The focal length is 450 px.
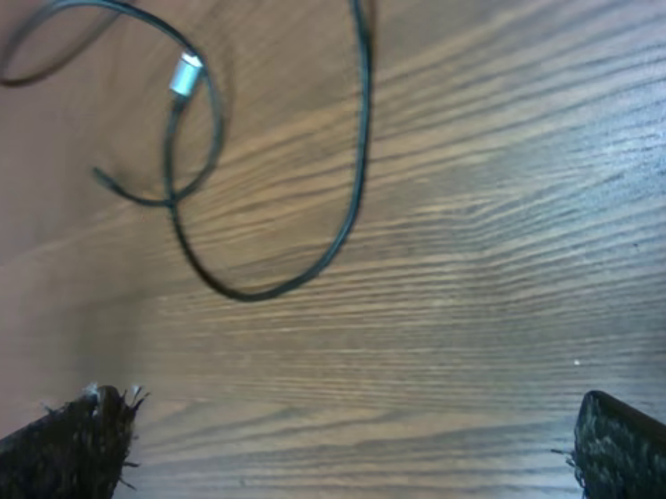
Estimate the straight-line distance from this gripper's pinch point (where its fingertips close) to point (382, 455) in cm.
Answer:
15.8

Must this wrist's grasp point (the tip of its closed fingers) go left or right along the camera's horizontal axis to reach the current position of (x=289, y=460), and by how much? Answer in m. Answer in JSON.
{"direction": "left", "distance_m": 0.032}

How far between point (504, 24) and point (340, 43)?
0.083 m

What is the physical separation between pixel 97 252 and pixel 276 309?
8.80 inches

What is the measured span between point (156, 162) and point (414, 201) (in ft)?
0.710

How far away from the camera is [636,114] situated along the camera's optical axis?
0.151 metres

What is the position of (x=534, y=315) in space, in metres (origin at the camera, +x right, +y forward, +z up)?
(0.083, 0.179, -0.027)

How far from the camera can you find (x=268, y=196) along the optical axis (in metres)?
0.269

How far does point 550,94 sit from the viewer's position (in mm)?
168

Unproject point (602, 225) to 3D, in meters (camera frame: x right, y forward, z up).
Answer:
(0.100, 0.160, 0.009)

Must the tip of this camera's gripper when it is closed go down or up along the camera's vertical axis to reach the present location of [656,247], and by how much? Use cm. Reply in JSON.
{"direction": "up", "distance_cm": 3.5}

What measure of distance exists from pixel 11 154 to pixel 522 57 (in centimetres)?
55.4

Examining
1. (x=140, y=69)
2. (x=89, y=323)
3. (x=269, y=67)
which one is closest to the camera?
(x=269, y=67)

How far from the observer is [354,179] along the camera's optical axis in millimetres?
229

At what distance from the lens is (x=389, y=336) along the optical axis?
0.224 meters

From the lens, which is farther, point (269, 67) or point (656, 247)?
point (269, 67)

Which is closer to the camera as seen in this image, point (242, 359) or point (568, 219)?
point (568, 219)

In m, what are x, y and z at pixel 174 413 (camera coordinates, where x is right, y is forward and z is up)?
(-0.122, 0.355, -0.127)

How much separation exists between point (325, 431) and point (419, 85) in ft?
0.630

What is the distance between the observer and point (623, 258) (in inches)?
6.19

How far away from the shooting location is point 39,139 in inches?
18.39

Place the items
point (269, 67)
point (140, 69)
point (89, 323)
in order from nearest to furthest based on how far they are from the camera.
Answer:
1. point (269, 67)
2. point (140, 69)
3. point (89, 323)

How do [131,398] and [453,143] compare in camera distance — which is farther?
[131,398]

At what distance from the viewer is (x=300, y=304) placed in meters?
0.260

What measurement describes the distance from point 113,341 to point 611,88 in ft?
1.349

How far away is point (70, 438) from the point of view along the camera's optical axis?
0.246ft

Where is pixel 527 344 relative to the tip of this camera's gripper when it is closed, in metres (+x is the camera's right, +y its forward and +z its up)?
(0.075, 0.087, -0.005)
